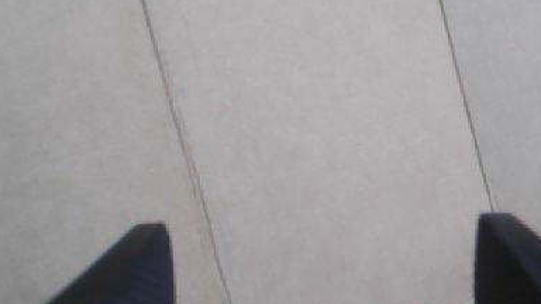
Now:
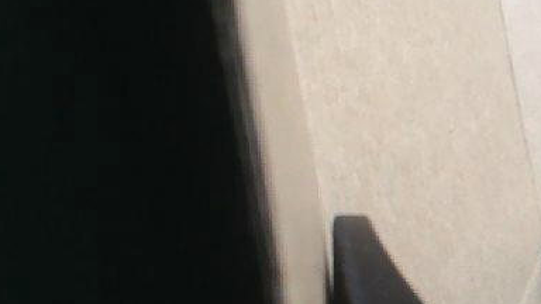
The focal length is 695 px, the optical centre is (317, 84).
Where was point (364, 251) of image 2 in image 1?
on the gripper
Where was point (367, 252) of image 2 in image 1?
on the gripper
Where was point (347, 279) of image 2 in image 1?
on the gripper
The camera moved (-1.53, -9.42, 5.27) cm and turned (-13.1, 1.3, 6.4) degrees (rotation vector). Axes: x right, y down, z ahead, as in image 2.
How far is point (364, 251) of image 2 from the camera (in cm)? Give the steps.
In image 1: it moves with the camera, so can't triangulate
Depth ~ 10.2 cm
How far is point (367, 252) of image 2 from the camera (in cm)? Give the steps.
In image 1: it moves with the camera, so can't triangulate
Depth ~ 10.1 cm
